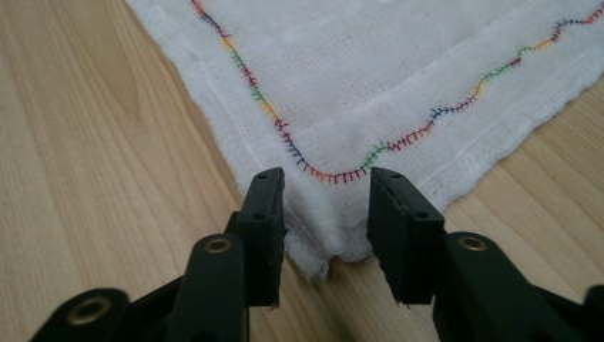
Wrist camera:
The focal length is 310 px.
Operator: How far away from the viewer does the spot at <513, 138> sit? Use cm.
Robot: It's roughly 13.1 centimeters from the lens.
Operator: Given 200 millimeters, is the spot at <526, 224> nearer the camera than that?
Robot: yep
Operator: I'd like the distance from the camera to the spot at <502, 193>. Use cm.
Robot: The spot at <502, 193> sits about 12.0 centimeters away.
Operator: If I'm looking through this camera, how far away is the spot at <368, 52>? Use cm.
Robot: Roughly 14.9 centimeters.
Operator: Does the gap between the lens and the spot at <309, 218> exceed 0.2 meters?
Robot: nope
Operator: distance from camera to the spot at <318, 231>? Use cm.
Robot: The depth is 10.5 centimeters.
